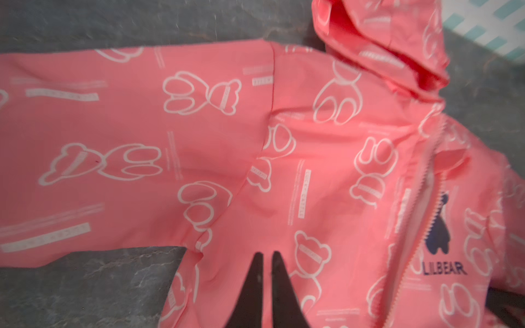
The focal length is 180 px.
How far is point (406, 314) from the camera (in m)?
0.171
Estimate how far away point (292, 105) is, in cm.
17.2
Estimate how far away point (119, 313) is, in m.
0.131
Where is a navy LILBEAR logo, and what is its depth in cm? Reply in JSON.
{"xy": [438, 238], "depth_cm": 19.4}
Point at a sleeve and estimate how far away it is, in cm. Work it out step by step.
Position in the image: (133, 131)
Opposite edges: (130, 48), (141, 246)
Size in pixels = √((141 − 130)² + (246 − 48)²) = 198 px
Real size ≈ 15.7 cm
Distance from the camera = focal length × real size / size in pixels = 180 × 15.7 / 198 = 14.3 cm
